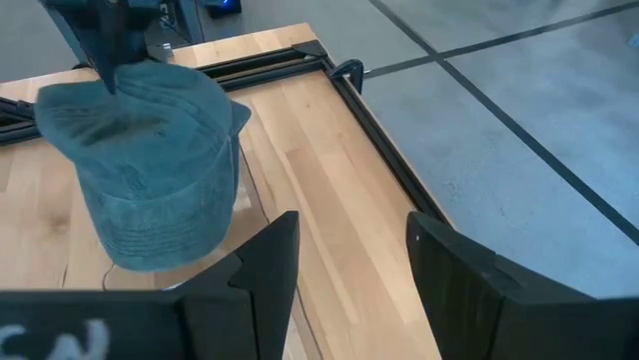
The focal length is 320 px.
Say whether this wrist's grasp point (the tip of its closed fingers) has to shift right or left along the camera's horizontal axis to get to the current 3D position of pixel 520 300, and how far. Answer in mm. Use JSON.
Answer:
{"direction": "right", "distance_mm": 25}

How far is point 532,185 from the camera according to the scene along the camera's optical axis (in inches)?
62.33

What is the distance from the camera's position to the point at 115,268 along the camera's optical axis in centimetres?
42.8

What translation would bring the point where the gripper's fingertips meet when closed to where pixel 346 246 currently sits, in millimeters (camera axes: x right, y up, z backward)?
(30, -71, -341)

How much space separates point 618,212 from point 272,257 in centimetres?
202.6

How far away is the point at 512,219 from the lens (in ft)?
4.797

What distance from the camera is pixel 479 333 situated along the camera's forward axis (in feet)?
0.214

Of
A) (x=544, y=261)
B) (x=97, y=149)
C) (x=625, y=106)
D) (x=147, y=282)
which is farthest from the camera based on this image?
(x=625, y=106)

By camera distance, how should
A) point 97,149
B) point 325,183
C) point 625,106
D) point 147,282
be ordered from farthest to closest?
point 625,106 > point 325,183 > point 147,282 > point 97,149

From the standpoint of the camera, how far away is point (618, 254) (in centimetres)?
137.4

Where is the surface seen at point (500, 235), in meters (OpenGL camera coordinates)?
(0.802, -0.236, -1.416)

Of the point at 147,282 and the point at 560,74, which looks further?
the point at 560,74

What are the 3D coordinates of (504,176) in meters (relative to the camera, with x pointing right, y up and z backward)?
(0.934, 0.025, -1.615)

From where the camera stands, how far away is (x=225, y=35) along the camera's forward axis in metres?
2.351

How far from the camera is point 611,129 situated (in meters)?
1.850

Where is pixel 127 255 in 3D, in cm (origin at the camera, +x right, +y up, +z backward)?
(-19.0, -7.4, -32.2)

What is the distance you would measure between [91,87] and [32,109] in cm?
39.6

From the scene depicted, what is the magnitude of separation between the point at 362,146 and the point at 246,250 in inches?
19.55

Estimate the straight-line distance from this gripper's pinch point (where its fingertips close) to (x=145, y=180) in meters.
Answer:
0.232

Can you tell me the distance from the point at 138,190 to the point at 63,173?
34.9 cm

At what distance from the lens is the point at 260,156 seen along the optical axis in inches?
21.51

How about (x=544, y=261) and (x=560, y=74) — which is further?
(x=560, y=74)

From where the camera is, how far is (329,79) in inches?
26.05

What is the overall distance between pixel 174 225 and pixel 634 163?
228.0 cm

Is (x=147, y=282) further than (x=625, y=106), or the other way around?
(x=625, y=106)

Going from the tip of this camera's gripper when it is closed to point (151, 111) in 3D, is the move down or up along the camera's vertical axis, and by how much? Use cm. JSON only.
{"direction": "up", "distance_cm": 7.7}

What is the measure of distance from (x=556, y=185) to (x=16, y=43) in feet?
11.308
